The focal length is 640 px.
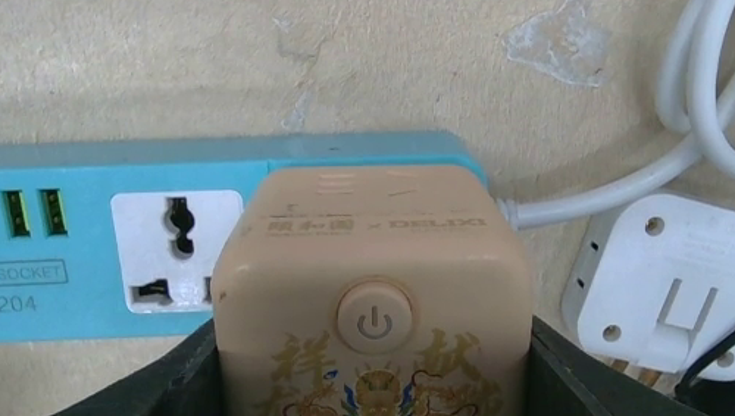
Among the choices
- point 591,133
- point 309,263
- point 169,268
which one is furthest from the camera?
point 591,133

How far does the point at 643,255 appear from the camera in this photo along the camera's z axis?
18.8 centimetres

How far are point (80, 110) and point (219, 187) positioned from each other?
0.056 meters

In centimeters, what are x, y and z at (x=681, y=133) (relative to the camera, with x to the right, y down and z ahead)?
(9.1, -2.2, 18.2)

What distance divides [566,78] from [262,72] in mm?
89

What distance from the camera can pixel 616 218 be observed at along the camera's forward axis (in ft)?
0.610

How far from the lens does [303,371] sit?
111 mm

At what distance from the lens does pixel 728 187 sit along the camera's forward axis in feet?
0.652

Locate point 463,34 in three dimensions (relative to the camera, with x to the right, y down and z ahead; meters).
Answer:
(0.028, -0.050, 0.184)

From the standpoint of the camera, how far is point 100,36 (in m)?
0.182

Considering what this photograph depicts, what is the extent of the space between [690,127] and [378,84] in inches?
3.55

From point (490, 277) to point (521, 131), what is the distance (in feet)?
0.314

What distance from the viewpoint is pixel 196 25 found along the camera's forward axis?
0.182 meters

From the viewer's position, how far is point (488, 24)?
184 millimetres

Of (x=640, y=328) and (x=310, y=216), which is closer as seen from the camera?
(x=310, y=216)

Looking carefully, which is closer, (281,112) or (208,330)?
(208,330)

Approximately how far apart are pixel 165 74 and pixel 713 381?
0.650ft

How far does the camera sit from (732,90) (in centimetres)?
17.1

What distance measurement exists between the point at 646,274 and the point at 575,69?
0.213 ft

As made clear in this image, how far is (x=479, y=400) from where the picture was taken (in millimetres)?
112

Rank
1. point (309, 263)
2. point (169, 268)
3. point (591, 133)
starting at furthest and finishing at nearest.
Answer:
point (591, 133) > point (169, 268) > point (309, 263)

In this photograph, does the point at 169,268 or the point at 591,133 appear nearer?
the point at 169,268

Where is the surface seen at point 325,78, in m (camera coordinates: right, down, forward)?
(-0.012, -0.037, 0.187)
